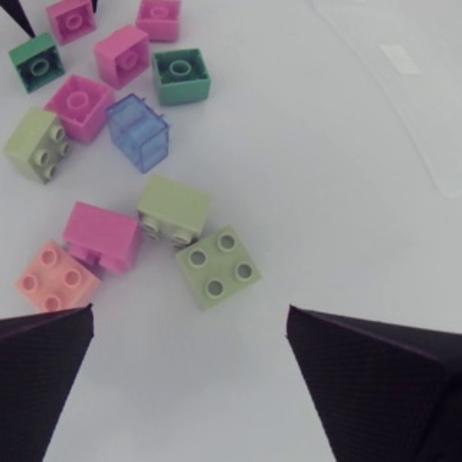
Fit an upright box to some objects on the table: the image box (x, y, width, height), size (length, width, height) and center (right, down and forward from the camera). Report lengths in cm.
- light green toy block: [138, 176, 74, 70], [3.2, 2.4, 3.0], [-2.9, -0.7, 16.1] cm
- light green toy block: [4, 108, 67, 76], [3.3, 2.6, 3.1], [-10.5, -4.6, 15.7] cm
- translucent blue toy block: [107, 94, 61, 79], [3.4, 2.3, 3.0], [-5.1, -5.2, 17.0] cm
- light green toy block: [151, 49, 61, 56], [3.5, 3.3, 2.3], [-3.1, -9.8, 19.2] cm

